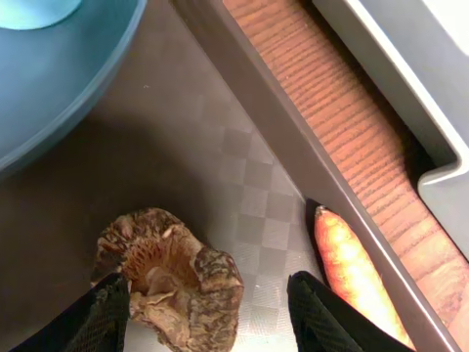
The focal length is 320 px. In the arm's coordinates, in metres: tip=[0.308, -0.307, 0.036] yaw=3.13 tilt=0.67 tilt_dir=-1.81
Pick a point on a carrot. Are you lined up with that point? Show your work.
Carrot: pixel (354, 278)
Where the gripper would land if lowered straight down: (198, 282)
Gap right in the image ~ 0.065 m
Gap up in the image ~ 0.000 m
Image right, in the arm's axes = (cos(yaw), sin(yaw)) = (cos(3.13), sin(3.13)) = (-1.000, 0.012)
Image up, in the arm's axes = (-sin(yaw), cos(yaw)) = (-0.012, -1.000)
Move = gap right * image right + gap up * image up = 0.065 * (-1.000, 0.012) + 0.000 * (-0.012, -1.000) = (-0.065, 0.001) m
Target = tip + move = (0.308, -0.307) + (-0.065, 0.001) = (0.243, -0.306) m
Length of the move = sqrt((-0.065)**2 + 0.001**2) = 0.065 m
Lined up (within 0.02 m)? 0.065 >= 0.02, so no
